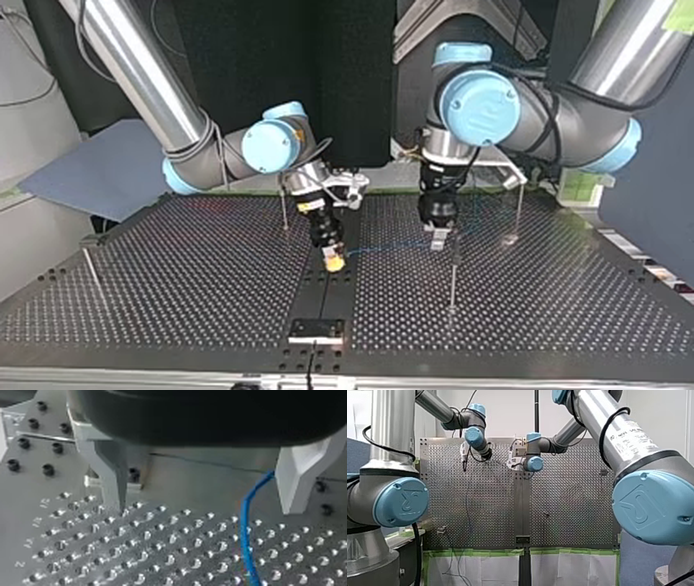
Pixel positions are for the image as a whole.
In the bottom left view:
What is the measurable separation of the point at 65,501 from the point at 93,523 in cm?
3.3

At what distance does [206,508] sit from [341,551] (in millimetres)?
114

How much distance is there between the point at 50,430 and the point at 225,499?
17.7 cm

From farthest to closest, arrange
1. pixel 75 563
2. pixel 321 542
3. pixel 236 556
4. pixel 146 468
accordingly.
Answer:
pixel 146 468, pixel 321 542, pixel 236 556, pixel 75 563

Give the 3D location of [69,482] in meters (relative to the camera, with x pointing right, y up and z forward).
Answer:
(-0.088, 0.005, 0.380)

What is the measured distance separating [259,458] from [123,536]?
0.544 ft

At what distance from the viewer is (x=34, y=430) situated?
0.421 metres

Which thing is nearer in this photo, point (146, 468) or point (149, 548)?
point (149, 548)

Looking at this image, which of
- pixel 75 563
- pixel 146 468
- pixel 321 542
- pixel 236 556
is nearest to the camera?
pixel 75 563

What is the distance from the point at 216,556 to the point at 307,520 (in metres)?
0.095

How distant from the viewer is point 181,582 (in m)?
0.322

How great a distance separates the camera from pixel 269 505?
39.0cm

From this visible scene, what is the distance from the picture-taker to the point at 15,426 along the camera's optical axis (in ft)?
1.525

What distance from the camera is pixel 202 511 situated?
37.5cm

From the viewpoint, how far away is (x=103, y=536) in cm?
34.2

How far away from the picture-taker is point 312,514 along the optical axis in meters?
0.389

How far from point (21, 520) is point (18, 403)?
0.706 ft

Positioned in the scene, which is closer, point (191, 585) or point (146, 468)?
point (191, 585)

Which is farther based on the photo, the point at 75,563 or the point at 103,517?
the point at 103,517

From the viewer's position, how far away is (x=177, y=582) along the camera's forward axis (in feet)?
1.055

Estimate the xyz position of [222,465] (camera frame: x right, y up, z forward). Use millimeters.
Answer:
(46, 21, 420)

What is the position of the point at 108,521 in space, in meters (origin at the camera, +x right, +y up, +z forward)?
(-0.052, -0.027, 0.356)

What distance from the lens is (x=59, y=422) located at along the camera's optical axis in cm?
43.4
